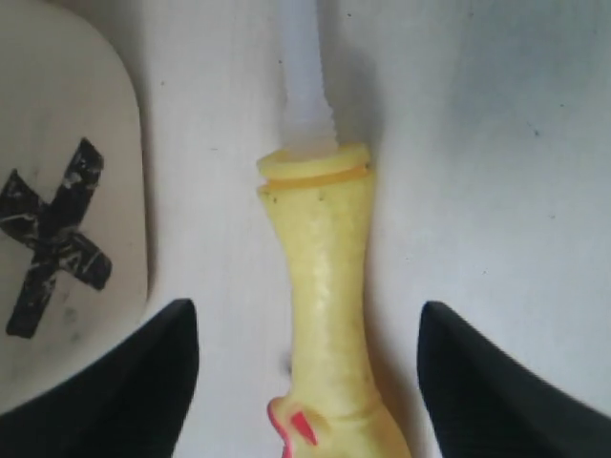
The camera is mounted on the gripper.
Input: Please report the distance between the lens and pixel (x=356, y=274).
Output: about 15.4 cm
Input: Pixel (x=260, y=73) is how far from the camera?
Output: about 17.2 cm
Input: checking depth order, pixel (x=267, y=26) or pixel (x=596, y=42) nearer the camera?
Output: pixel (x=596, y=42)
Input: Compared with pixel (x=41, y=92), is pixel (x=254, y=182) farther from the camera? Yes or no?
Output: yes
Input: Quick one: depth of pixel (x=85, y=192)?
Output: about 16.3 cm
